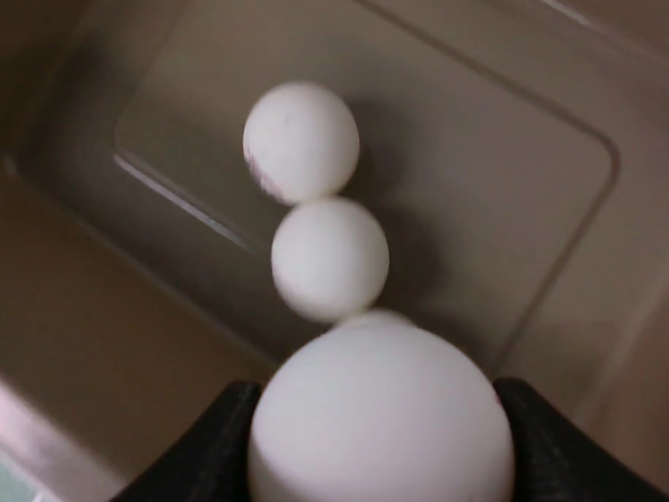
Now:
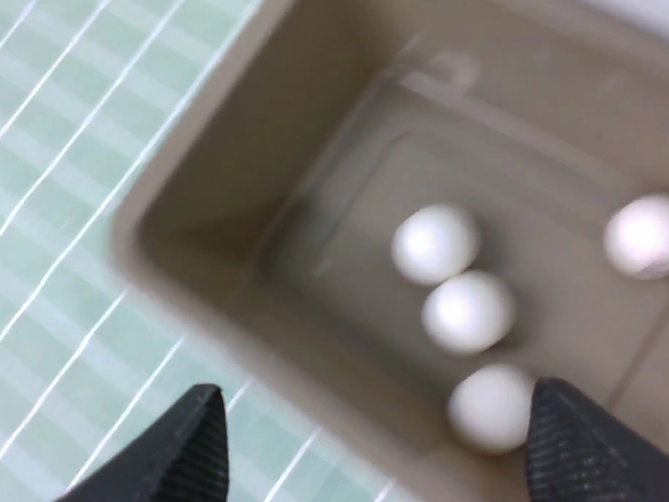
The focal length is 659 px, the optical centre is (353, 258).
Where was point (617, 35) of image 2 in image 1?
out of view
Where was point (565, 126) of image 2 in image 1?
out of view
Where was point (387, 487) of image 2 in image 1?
hidden
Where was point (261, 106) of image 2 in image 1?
out of view
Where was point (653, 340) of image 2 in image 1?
[588, 234]
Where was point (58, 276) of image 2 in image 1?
out of view
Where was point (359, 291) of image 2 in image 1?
[172, 178]
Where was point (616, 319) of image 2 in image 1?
[537, 206]
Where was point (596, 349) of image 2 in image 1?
[506, 251]
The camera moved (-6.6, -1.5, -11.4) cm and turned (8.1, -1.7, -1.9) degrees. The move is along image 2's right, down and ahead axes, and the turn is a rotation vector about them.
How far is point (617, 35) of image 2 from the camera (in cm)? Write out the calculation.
Same point in image 1: out of view, so can't triangulate
Estimated depth ≈ 27.9 cm
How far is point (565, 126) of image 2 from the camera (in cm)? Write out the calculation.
Same point in image 1: out of view, so can't triangulate
Estimated depth ≈ 34.8 cm
